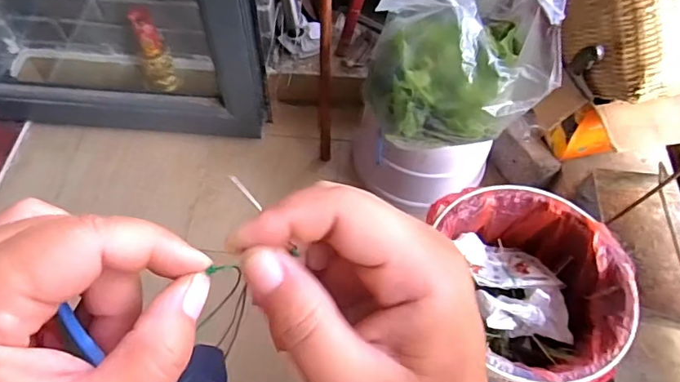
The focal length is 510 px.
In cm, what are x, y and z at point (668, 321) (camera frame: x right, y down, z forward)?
(52.0, 20.4, 84.8)

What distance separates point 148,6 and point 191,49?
0.167 meters

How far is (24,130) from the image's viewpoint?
1.200 metres

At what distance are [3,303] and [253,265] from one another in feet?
0.230

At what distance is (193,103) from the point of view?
3.650ft

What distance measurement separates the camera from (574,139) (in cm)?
100.7

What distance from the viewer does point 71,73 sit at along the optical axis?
1.320 meters

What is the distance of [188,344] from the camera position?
155 mm

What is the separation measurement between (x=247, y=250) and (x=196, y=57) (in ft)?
3.791

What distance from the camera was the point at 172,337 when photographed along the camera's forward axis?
15.0 cm

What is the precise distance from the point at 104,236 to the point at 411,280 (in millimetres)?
94

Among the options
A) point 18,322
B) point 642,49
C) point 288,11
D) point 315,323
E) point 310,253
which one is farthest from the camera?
point 288,11

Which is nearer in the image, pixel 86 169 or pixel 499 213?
pixel 499 213

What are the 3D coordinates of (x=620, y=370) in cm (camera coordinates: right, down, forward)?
(44.3, 28.2, 84.8)

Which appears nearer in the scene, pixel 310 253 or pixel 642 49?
pixel 310 253

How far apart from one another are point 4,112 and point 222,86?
607 mm

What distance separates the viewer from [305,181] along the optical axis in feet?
4.031

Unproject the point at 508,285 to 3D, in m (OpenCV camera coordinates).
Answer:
(0.260, 0.145, 0.811)

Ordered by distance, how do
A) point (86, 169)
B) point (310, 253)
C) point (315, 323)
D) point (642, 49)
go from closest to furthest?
1. point (315, 323)
2. point (310, 253)
3. point (642, 49)
4. point (86, 169)

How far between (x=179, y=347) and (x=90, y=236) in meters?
0.042

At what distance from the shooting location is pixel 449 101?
0.844 meters

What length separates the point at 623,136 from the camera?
88.4 centimetres
